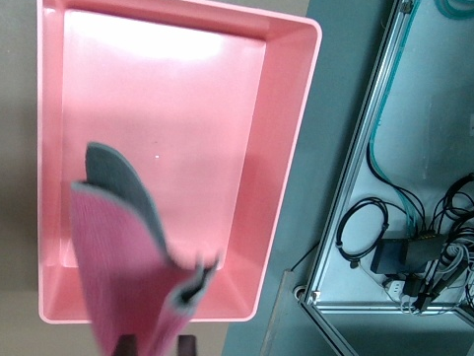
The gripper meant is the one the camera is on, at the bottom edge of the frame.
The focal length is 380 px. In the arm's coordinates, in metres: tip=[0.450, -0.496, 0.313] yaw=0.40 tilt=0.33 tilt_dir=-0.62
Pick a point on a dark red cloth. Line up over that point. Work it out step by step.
Dark red cloth: pixel (128, 272)
Going straight down, the gripper lands at: (143, 272)
Gap right in the picture: about -0.008 m
Gap up in the picture: about -0.002 m
Picture right, in the arm's axes = (cos(yaw), sin(yaw)) = (cos(0.40), sin(0.40)) = (0.921, 0.389)
Picture up, in the arm's axes = (-sin(yaw), cos(yaw)) = (-0.389, 0.921)
Move = gap right * picture right + gap up * picture up = -0.008 * (0.921, 0.389) + (-0.002) * (-0.389, 0.921) = (-0.007, -0.005) m
New position = tip + move = (0.450, -0.496) + (-0.007, -0.005) = (0.443, -0.501) m
Distance to move = sqrt((-0.007)^2 + (-0.005)^2) = 0.009 m
Lined up before moving (within 0.02 m)? 0.009 < 0.02, so yes
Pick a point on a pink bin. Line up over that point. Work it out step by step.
Pink bin: pixel (280, 155)
Going straight down, the gripper lands at: (143, 272)
Gap right in the picture: about 0.160 m
Gap up in the picture: about 0.022 m
Picture right, in the arm's axes = (cos(yaw), sin(yaw)) = (cos(0.40), sin(0.40)) = (0.921, 0.389)
Picture up, in the arm's axes = (-sin(yaw), cos(yaw)) = (-0.389, 0.921)
Move = gap right * picture right + gap up * picture up = 0.160 * (0.921, 0.389) + 0.022 * (-0.389, 0.921) = (0.139, 0.083) m
New position = tip + move = (0.450, -0.496) + (0.139, 0.083) = (0.589, -0.413) m
Distance to move = sqrt(0.139^2 + 0.083^2) = 0.162 m
Lined up before moving (within 0.02 m)? 0.162 >= 0.02, so no
